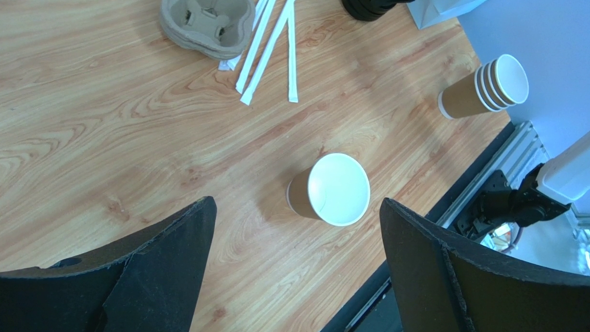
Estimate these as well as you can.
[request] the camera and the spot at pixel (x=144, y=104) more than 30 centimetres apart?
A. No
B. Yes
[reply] B.
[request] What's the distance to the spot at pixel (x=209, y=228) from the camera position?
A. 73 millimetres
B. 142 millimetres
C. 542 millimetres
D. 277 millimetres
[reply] B.
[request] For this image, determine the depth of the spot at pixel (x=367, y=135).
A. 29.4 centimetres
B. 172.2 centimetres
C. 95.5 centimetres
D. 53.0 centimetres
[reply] D.
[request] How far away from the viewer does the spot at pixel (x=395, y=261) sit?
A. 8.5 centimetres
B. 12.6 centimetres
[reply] B.
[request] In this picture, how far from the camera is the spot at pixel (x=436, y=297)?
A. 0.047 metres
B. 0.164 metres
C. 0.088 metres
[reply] C.
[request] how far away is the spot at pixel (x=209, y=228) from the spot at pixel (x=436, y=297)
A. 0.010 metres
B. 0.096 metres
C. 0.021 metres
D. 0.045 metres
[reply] B.
